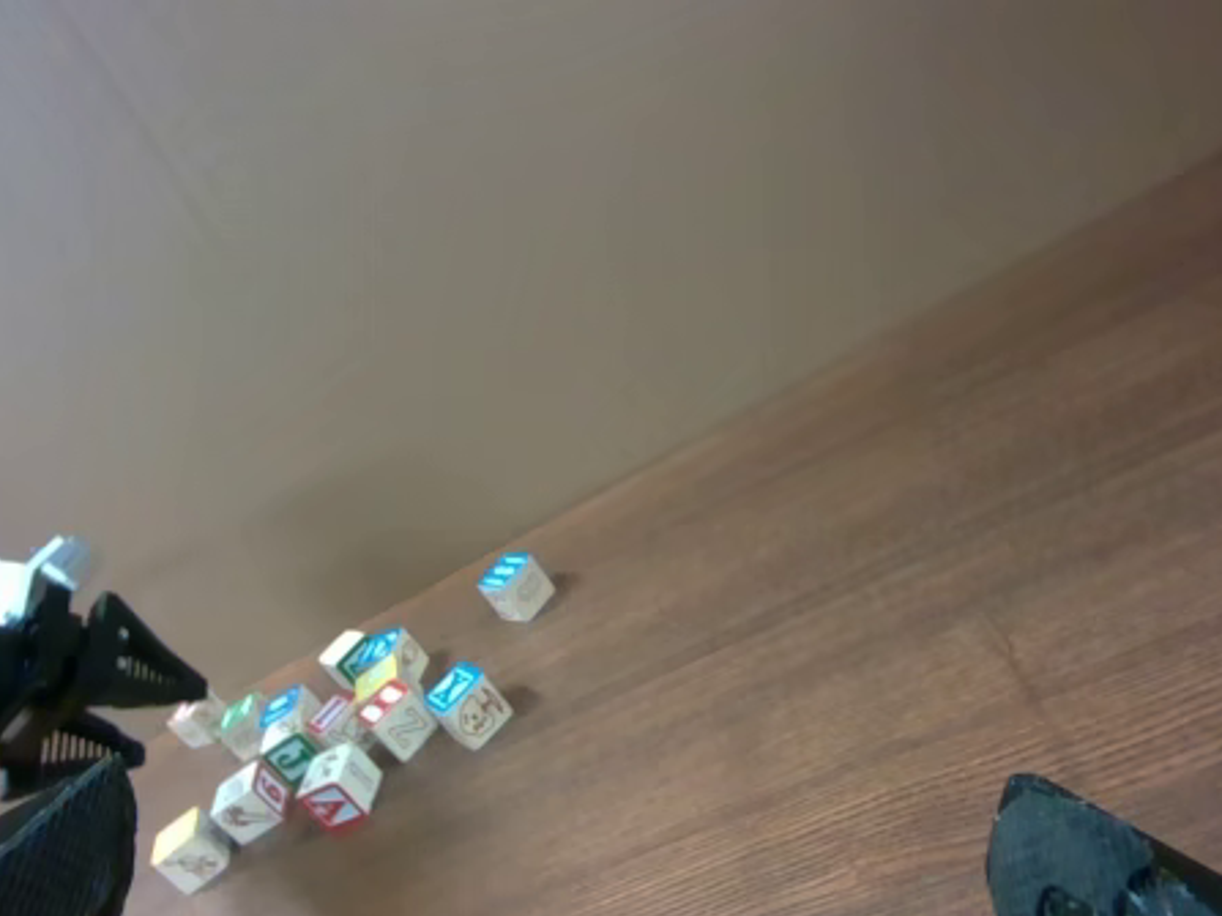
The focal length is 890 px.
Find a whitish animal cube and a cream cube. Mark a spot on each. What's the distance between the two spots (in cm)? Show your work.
Whitish animal cube: pixel (471, 709), depth: about 46.1 cm
Cream cube: pixel (337, 794), depth: about 46.6 cm
Offset across the image: about 8.5 cm
Depth offset = 46.6 - 46.1 = 0.5 cm
Straight-line distance = sqrt(offset across the image^2 + depth offset^2) = sqrt(8.5^2 + 0.5^2) = 8.5 cm
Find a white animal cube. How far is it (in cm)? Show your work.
Position in the image: (192, 849)
Edges: (166, 877), (214, 828)
Size in the image = sqrt((214 - 166)^2 + (877 - 828)^2) = 69 px
Actual size: about 3.8 cm
Depth = focal length * actual size / size in the image = 890 * 3.8 / 69 = 49.0 cm
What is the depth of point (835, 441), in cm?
51.6
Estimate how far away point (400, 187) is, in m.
0.559
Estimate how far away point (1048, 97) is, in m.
0.528
